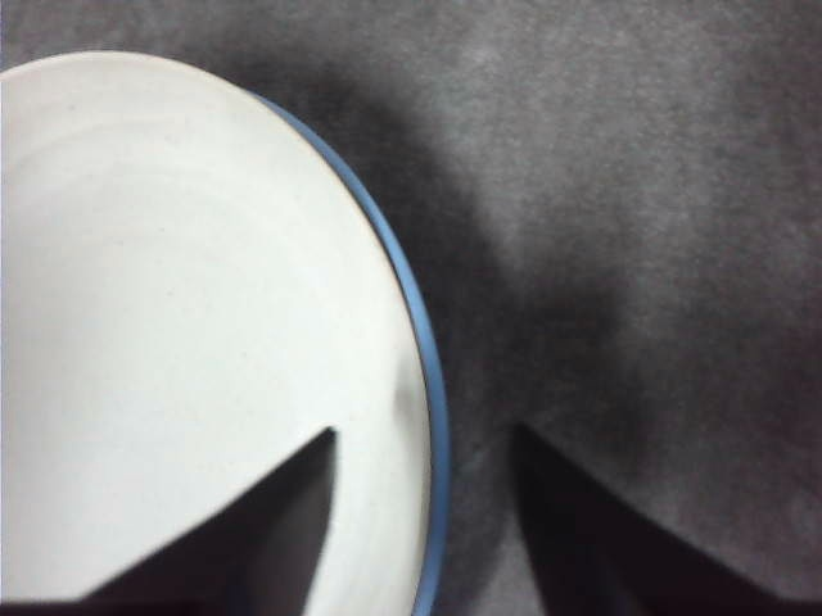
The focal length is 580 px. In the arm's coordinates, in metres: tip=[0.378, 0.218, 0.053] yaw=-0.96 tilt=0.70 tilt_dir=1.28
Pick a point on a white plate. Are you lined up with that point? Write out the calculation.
White plate: pixel (167, 295)
Where the gripper would land if it went straight down: (431, 444)
Gap right in the picture: about -0.089 m
Gap up in the picture: about 0.039 m
Picture right, in the arm's axes = (cos(yaw), sin(yaw)) = (cos(-0.96), sin(-0.96)) = (0.574, -0.819)
Picture up, in the arm's axes = (-sin(yaw), cos(yaw)) = (0.819, 0.574)
Move = gap right * picture right + gap up * picture up = -0.089 * (0.574, -0.819) + 0.039 * (0.819, 0.574) = (-0.019, 0.095) m
Goal = tip + move = (0.378, 0.218) + (-0.019, 0.095) = (0.359, 0.313) m
Distance to move = sqrt((-0.019)^2 + 0.095^2) = 0.097 m
Lined up (within 0.02 m)? 0.097 >= 0.02, so no
